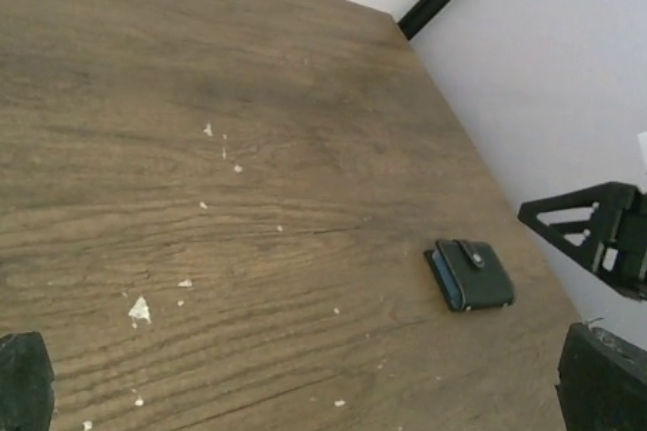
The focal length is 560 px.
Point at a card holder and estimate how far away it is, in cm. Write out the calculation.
Location: (470, 272)
Endpoints: (455, 239), (485, 307)
Span in pixels = sqrt((485 - 455)**2 + (307 - 239)**2) = 74 px
Actual span ~ 7.8 cm
Depth = focal length * actual span / span in pixels = 560 * 7.8 / 74 = 59.0 cm
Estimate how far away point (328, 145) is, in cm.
61.8
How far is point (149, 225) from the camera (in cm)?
41.2
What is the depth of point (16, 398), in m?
0.084
